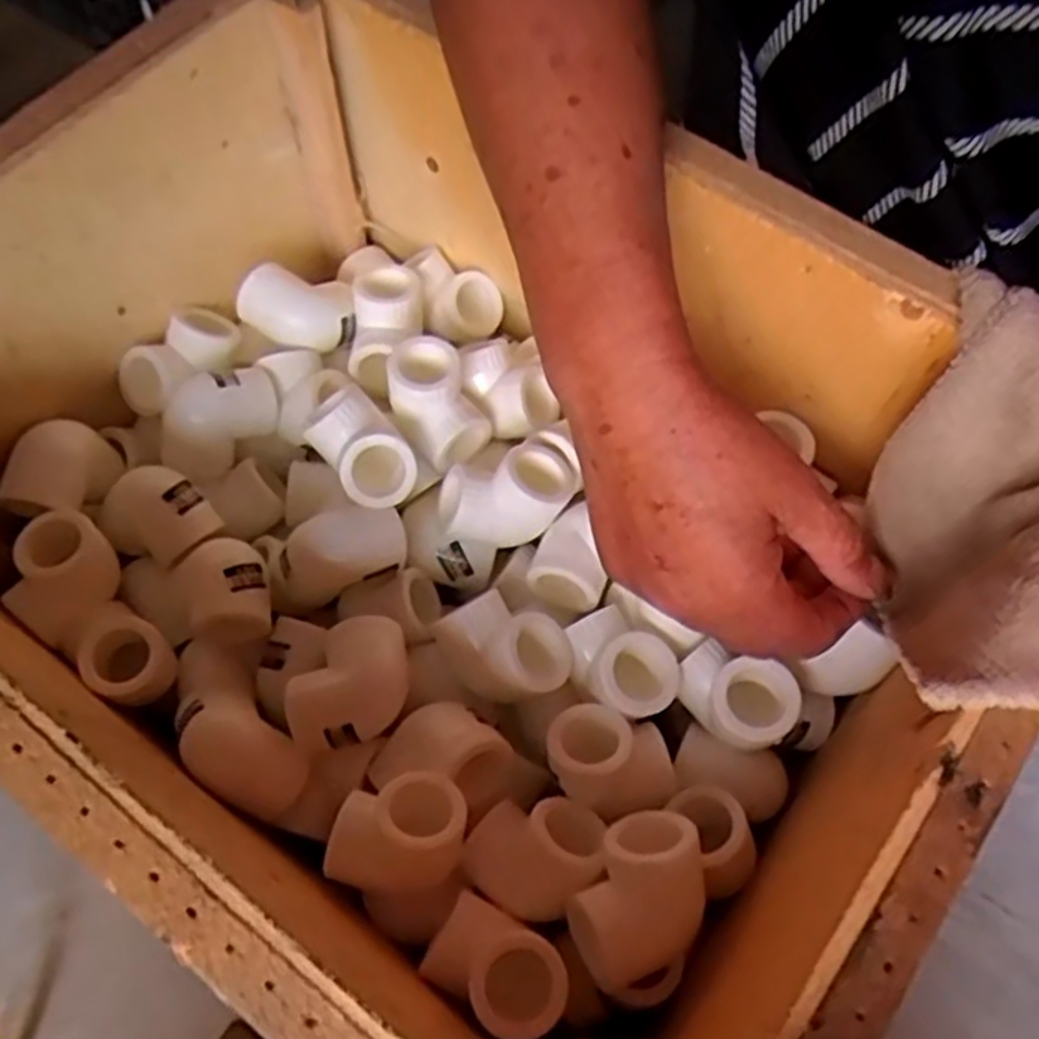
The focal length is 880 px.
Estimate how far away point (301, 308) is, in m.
0.443
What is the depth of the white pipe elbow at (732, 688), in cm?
36.8
